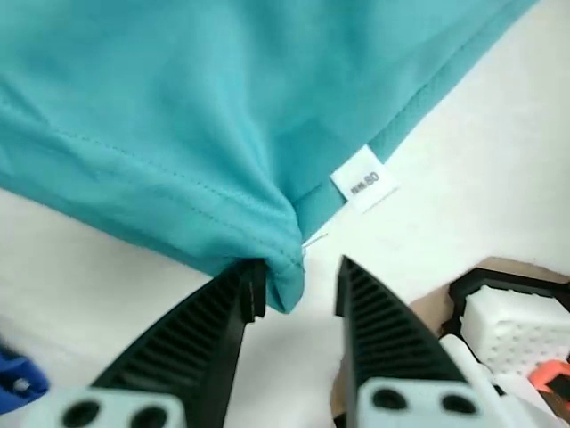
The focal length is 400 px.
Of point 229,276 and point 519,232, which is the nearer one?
point 229,276

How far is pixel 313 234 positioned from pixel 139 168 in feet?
0.205

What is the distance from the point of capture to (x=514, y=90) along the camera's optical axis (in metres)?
0.129

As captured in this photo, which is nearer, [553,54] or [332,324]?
[553,54]

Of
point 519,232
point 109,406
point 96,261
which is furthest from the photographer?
point 519,232

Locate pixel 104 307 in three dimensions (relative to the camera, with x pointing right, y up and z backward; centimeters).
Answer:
(-6.4, -3.4, -14.5)

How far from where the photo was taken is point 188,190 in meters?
0.122

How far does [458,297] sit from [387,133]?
95 mm

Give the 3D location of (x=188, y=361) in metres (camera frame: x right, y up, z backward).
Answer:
(-0.021, -0.032, -0.088)

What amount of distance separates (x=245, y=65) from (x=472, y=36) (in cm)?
6.6

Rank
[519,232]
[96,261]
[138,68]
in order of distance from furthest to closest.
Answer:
[519,232] > [96,261] > [138,68]

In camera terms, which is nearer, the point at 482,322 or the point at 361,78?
the point at 361,78

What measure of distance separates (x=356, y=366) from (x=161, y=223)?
0.240 feet

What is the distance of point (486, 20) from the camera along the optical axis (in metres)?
0.114

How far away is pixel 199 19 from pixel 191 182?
0.045 m

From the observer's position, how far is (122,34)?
100 millimetres

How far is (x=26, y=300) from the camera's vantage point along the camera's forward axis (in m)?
0.137

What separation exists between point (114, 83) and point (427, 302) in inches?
6.08

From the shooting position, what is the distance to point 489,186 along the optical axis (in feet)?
0.491

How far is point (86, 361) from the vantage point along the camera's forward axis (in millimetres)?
158

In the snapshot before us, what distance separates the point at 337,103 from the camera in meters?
0.121

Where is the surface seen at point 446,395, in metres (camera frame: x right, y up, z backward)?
(0.030, -0.033, -0.074)

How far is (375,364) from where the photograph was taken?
8.4 centimetres
